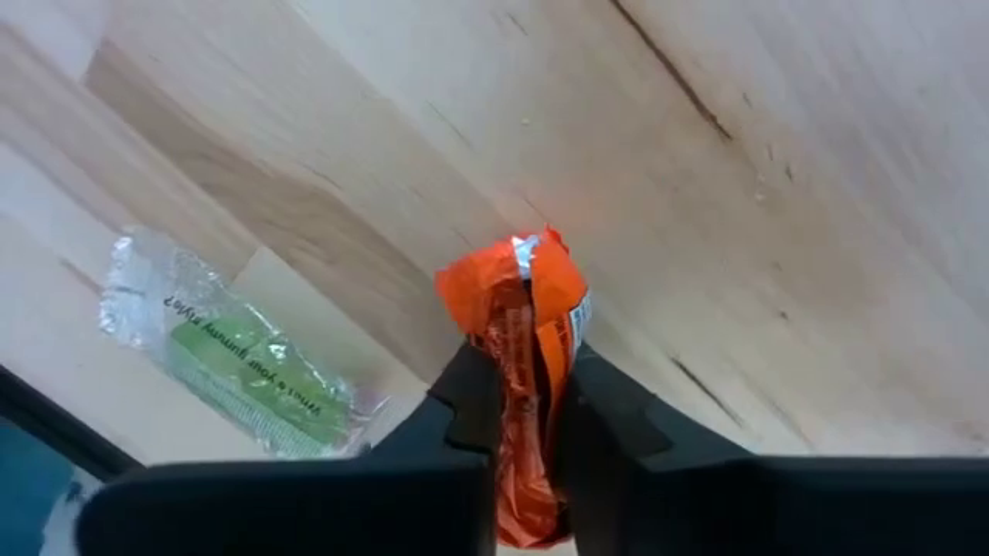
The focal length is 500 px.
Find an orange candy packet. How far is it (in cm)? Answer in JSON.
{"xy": [513, 288], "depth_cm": 8.7}
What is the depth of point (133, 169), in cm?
10.4
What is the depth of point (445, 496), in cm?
3.6
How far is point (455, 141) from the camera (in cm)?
9.1
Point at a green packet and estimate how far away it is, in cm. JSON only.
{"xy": [173, 314], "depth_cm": 12.0}
